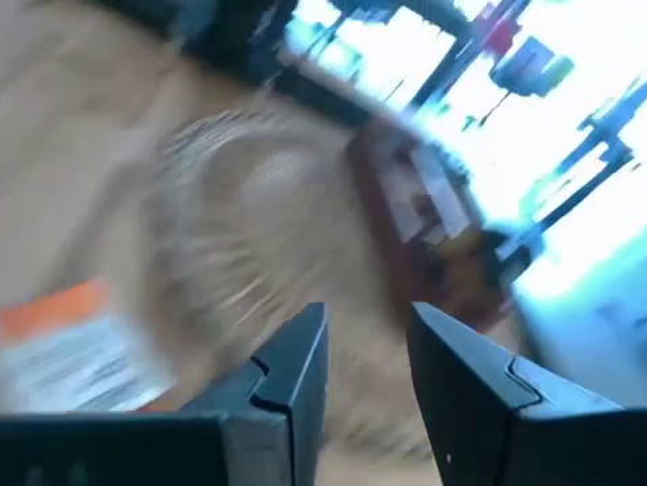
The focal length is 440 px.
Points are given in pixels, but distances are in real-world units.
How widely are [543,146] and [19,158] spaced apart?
3.645 metres

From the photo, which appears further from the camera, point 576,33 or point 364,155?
point 576,33

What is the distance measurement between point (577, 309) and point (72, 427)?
9.631 feet

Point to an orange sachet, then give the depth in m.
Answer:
(57,343), 0.227 m

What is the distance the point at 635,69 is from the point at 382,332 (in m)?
3.702

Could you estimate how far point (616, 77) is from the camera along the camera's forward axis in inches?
120.53

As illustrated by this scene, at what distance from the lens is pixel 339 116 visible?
579mm

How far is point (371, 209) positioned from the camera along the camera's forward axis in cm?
42.6

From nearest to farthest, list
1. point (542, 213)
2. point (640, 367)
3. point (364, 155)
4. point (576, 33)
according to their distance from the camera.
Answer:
point (364, 155)
point (640, 367)
point (576, 33)
point (542, 213)

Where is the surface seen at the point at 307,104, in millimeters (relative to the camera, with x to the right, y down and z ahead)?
(-19, -175, 553)

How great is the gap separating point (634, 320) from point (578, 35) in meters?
1.936

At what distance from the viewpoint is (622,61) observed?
9.834ft

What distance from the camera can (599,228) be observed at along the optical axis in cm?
362.4

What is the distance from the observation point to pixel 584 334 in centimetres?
237.8

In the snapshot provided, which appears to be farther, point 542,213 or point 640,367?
point 542,213

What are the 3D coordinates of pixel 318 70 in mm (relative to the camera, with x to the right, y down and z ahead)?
(-6, -237, 602)

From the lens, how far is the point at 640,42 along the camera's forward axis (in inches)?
115.90

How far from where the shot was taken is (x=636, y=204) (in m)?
3.521
